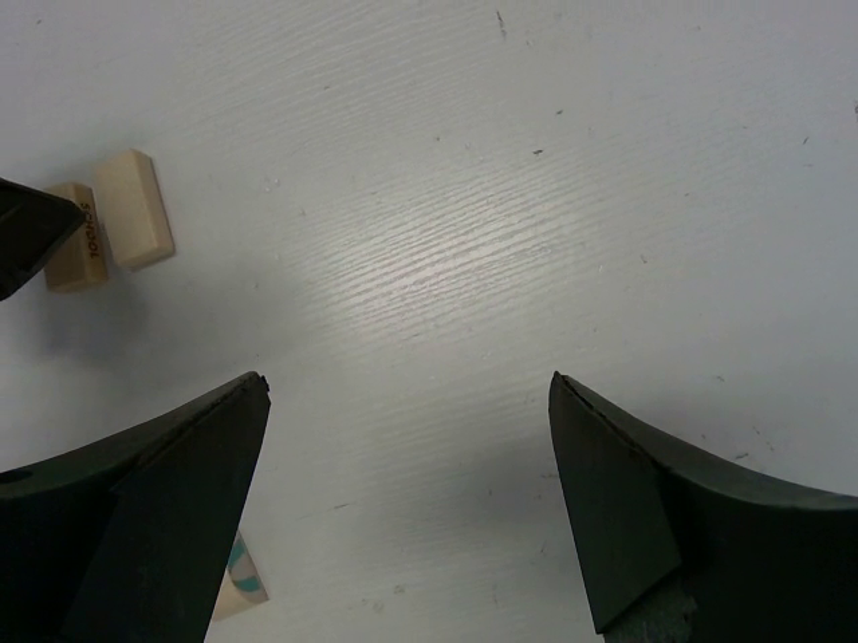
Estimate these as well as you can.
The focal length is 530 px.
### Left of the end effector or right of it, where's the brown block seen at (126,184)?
left

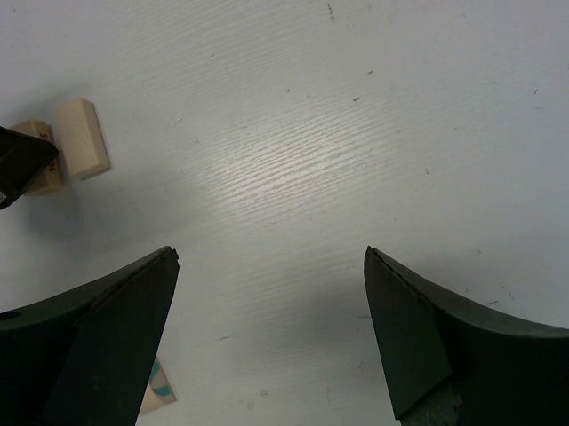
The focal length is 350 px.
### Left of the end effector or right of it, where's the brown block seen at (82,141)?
left

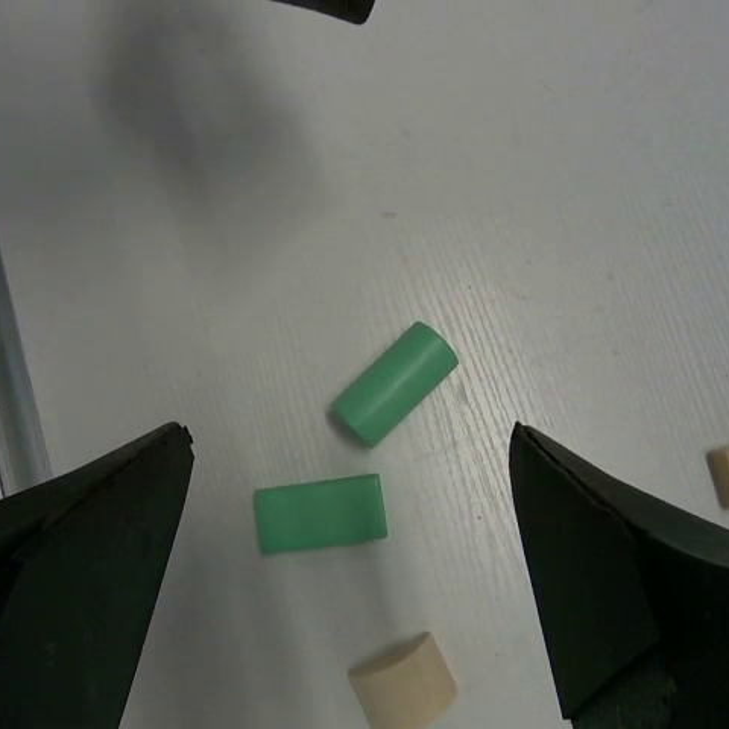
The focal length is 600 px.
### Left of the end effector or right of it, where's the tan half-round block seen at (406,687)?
right

